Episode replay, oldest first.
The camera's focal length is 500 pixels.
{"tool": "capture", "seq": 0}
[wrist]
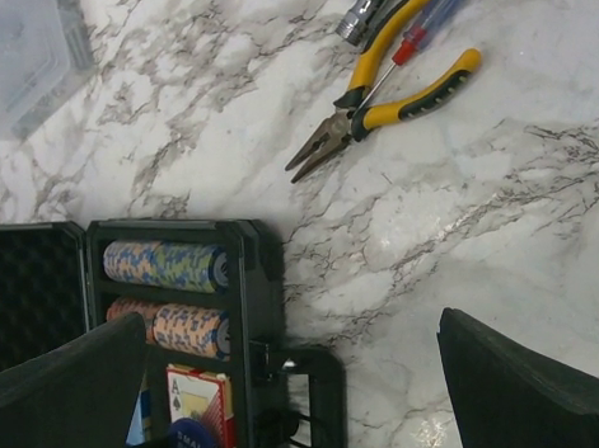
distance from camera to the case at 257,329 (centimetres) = 37.9
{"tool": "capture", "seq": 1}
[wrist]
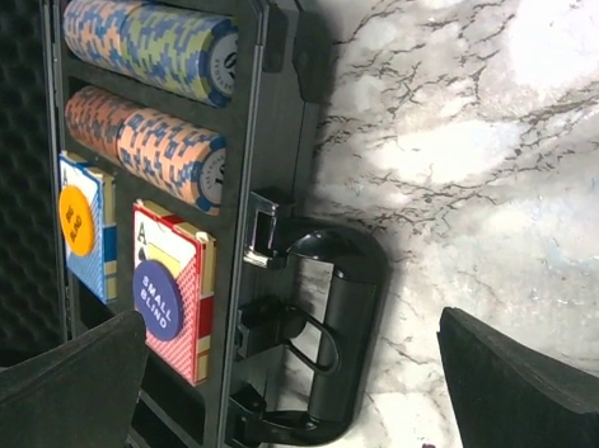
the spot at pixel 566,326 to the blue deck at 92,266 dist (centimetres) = 29.6
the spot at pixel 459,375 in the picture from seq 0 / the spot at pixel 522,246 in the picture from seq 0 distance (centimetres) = 20.1
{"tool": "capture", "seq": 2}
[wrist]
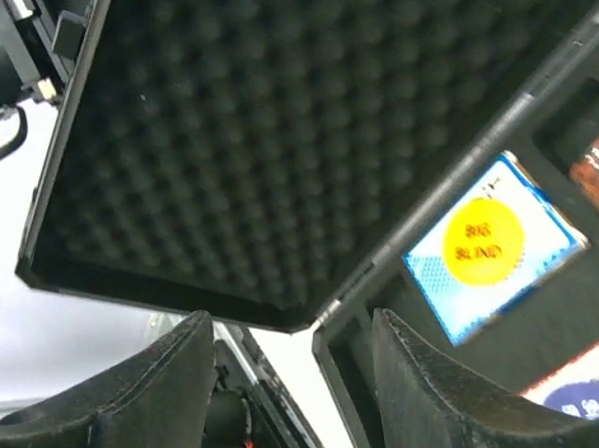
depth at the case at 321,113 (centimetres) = 29.2
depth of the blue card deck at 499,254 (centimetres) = 26.2
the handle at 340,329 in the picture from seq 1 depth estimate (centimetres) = 24.7
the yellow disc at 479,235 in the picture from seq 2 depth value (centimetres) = 27.2
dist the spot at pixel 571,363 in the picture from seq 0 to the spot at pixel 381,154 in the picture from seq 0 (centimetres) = 18.2
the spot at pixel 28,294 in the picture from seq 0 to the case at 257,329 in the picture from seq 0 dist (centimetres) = 27.2
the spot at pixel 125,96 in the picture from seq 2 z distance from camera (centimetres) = 24.5
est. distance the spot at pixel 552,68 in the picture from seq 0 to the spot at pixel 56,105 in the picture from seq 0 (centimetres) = 52.0
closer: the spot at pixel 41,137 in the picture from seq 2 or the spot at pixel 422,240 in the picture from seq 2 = spot at pixel 422,240 in the picture from seq 2
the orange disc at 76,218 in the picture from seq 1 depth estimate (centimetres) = 34.1
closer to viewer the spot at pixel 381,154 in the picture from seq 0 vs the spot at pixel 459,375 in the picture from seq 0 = spot at pixel 459,375 in the picture from seq 0
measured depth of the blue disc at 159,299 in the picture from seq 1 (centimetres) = 28.1
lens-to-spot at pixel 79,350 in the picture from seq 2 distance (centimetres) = 75.5
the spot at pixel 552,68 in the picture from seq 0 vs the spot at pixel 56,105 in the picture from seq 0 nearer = spot at pixel 552,68 in the picture from seq 0
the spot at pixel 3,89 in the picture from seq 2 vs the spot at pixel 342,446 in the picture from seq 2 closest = spot at pixel 3,89 in the picture from seq 2
